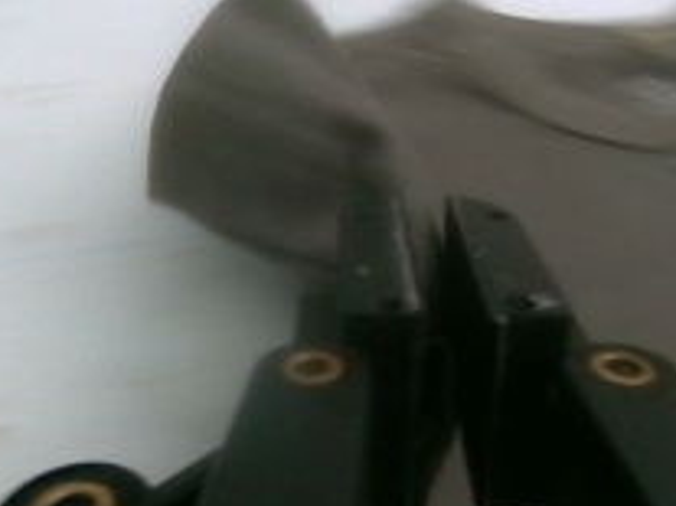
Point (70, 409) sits 14.3 cm from the camera.
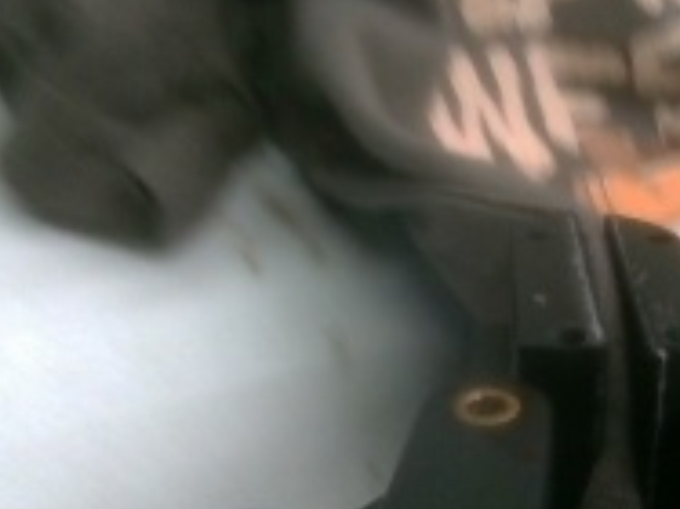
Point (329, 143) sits 15.6 cm from the camera.
